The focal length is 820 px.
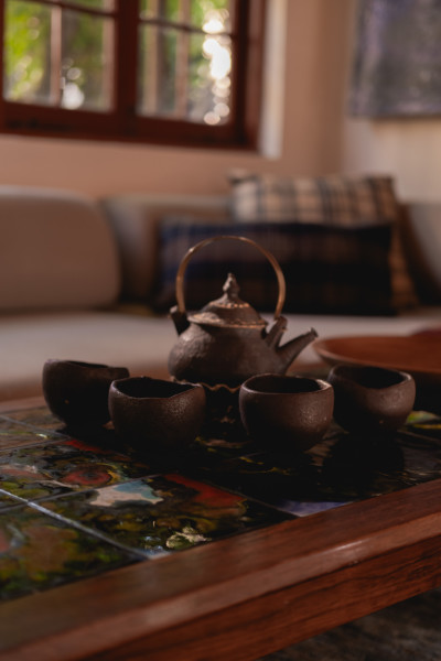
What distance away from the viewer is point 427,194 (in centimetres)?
330

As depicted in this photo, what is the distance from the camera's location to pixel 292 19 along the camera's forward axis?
3318mm

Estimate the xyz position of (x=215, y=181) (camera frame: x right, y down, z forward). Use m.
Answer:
(-0.02, -0.58, 3.18)

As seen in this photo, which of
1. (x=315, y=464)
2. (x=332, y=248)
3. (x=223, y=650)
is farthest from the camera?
(x=332, y=248)

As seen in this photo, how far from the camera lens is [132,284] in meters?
2.54

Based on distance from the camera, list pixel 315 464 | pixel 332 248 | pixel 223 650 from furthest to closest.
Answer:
pixel 332 248
pixel 315 464
pixel 223 650

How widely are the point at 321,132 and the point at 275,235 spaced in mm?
1329

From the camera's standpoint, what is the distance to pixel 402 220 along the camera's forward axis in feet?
9.15

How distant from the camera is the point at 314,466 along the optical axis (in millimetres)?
940

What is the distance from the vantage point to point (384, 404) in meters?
1.03

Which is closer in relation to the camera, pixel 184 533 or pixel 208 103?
pixel 184 533

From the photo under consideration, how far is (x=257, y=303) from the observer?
2.30 meters

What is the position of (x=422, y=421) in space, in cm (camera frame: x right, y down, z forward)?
(30, 13, 121)

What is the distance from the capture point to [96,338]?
1.89 metres

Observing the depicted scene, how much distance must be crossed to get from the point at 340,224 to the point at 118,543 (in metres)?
1.95

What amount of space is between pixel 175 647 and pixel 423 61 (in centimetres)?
295

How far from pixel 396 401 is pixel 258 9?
262 centimetres

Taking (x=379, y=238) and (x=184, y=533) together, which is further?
(x=379, y=238)

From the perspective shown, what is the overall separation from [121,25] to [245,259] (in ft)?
3.83

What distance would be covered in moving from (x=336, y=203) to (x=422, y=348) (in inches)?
47.9

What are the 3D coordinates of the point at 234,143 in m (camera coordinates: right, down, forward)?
(0.06, -0.76, 3.36)

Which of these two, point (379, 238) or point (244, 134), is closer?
point (379, 238)

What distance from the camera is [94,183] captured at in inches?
111
